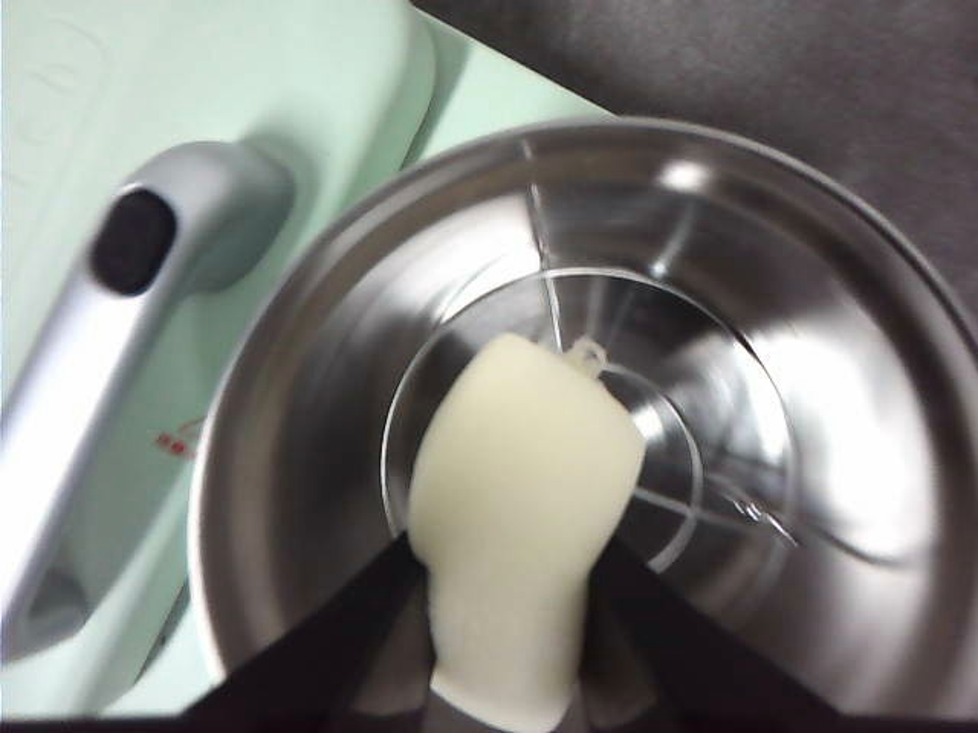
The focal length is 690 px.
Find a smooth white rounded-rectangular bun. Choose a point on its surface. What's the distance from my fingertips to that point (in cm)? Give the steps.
Where the fingertips would meet: pixel (506, 529), depth ≈ 12.3 cm
Smooth white rounded-rectangular bun: pixel (527, 464), depth ≈ 9.5 cm
Ahead = object depth − fingertip depth = 9.5 − 12.3 = -2.8 cm
Right of the fingertips ≈ 0.3 cm
Down from the fingertips ≈ -1.6 cm
Straight-line distance = √(ahead² + right² + down²) = √((-2.8)² + 0.3² + (-1.6)²) = 3.2 cm
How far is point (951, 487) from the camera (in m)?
0.135
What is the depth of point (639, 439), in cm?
10.1
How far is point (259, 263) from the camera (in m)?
0.180
